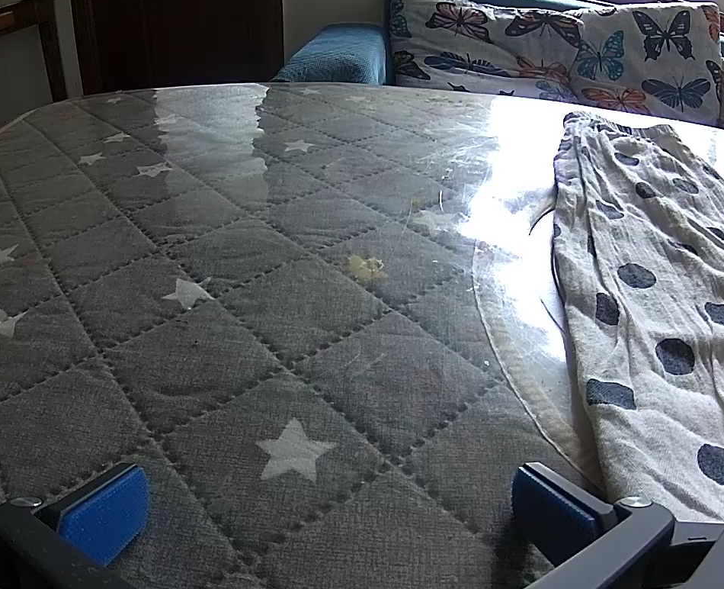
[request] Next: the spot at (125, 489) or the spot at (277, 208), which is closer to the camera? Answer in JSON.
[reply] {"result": "spot at (125, 489)"}
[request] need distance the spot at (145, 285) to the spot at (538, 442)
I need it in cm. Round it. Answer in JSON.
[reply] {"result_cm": 18}
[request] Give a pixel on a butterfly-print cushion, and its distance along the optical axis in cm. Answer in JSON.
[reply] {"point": [557, 44], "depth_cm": 161}
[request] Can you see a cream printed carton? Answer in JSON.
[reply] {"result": false}
